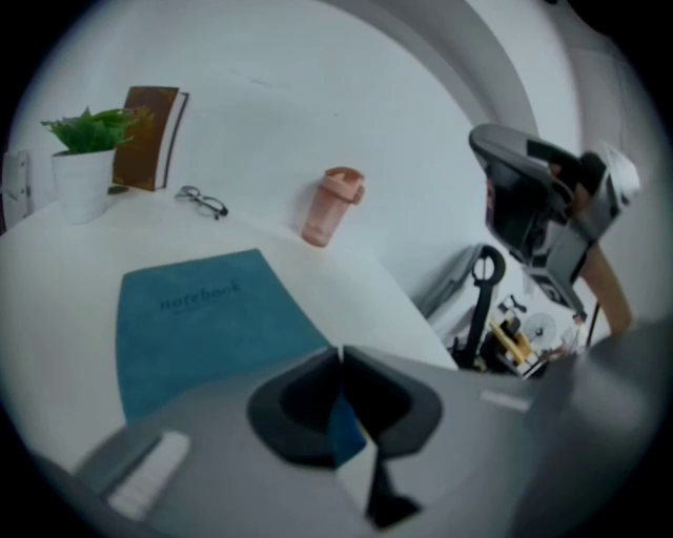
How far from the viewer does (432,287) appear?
2.318 feet

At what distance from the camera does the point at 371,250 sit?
490 millimetres

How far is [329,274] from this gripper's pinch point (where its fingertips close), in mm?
201

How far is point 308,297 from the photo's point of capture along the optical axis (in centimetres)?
23.0

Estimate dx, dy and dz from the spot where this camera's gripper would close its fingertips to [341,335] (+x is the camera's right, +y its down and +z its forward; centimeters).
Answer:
(-0.3, 3.7, 9.5)

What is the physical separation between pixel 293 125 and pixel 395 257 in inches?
19.03

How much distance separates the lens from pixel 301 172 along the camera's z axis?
31.8 centimetres

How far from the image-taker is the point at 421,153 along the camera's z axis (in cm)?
34.5

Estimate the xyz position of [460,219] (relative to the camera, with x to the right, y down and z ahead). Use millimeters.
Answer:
(473, -194, 510)

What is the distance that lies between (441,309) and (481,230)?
0.461m

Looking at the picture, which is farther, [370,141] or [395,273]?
[395,273]

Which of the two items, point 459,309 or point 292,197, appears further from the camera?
point 459,309

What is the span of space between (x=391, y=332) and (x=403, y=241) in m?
0.342

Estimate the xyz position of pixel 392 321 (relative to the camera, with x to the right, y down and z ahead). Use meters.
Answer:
(0.106, 0.100, 0.288)

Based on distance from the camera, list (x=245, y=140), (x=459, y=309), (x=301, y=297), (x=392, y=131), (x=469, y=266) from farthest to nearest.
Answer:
1. (x=459, y=309)
2. (x=469, y=266)
3. (x=392, y=131)
4. (x=245, y=140)
5. (x=301, y=297)

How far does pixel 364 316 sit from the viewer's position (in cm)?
25.8

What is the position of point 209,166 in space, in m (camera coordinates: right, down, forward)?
(-0.278, -0.223, 0.252)

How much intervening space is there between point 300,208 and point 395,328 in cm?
33.8

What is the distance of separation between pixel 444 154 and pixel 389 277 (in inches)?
16.11

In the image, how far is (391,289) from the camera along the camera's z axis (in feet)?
1.270

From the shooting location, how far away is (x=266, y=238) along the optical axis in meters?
0.296

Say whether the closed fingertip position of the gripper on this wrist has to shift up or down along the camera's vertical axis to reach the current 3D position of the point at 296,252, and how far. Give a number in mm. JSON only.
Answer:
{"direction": "up", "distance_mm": 86}

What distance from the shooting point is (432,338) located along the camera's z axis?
1.000 ft

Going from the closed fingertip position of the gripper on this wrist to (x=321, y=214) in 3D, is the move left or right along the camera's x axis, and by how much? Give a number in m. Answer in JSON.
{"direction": "left", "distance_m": 0.043}

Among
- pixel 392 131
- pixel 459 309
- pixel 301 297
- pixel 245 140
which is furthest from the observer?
pixel 459 309

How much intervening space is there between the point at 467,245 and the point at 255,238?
2.715ft

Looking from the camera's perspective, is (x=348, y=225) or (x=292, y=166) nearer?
(x=292, y=166)
